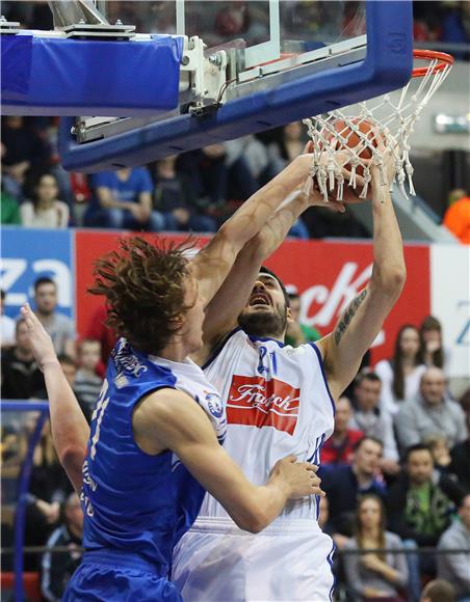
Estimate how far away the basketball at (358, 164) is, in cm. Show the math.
Opposite edges: (341, 117), (341, 201)
Actual span ≈ 28.8 cm
Span in the image = 201 - 117 = 84 px
Focal length ≈ 1890 px
Depth = focal length · actual span / span in the image = 1890 · 28.8 / 84 = 648.0 cm
